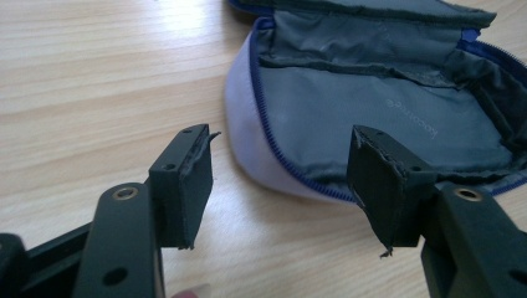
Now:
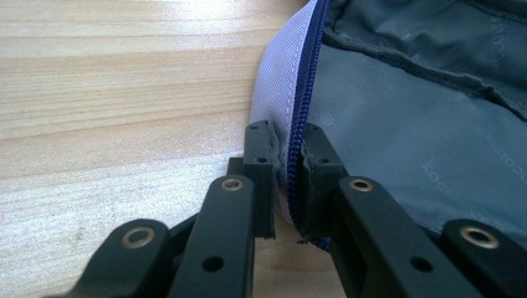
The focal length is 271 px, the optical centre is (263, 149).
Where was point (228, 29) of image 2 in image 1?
[212, 63]
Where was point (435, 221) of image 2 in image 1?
hidden
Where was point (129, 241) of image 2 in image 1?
on the gripper
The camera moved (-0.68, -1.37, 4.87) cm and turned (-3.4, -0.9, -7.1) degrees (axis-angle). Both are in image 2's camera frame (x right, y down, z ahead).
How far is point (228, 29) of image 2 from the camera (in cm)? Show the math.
In image 1: (212, 63)
Lens distortion: small
With the camera's turn undone = (212, 63) rotated by (3.4, 0.9, 7.1) degrees = (228, 40)
Parallax in y = 40 - 29 = 11 px
Pixels from centre = 40 - 149 = -109 px
Depth = (focal length * move down - pixels from centre * move ahead) / parallax = (271 * (-1.37) - (-109) * 4.87) / 11 = (-371.27 - (-530.83)) / 11 = 159.56 / 11 = 14.5 cm
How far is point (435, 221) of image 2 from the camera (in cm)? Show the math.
In image 1: hidden, so can't triangulate
Depth ~ 10.9 cm
